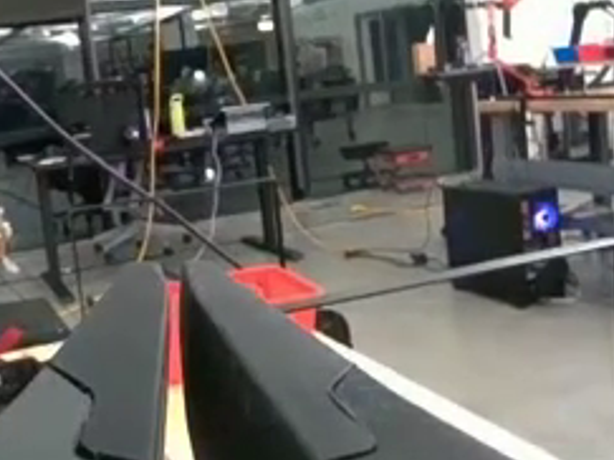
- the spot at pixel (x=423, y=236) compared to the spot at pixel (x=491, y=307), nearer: the spot at pixel (x=491, y=307)
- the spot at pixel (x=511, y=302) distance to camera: 3.78m
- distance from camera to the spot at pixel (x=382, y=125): 5.55m
